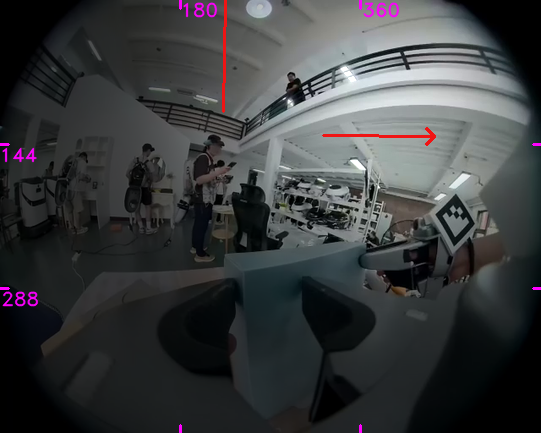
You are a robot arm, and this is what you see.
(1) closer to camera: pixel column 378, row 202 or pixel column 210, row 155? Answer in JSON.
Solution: {"value": "pixel column 210, row 155"}
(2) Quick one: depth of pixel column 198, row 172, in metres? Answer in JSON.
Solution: {"value_m": 1.36}
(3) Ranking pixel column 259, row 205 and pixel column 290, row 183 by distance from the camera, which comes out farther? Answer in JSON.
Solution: {"value": "pixel column 290, row 183"}
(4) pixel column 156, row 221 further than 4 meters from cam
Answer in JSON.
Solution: {"value": false}
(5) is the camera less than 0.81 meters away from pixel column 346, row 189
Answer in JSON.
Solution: {"value": false}
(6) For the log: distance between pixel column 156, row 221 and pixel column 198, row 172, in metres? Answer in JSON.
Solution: {"value_m": 1.92}
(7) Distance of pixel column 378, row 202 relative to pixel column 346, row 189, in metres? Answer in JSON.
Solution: {"value_m": 5.19}
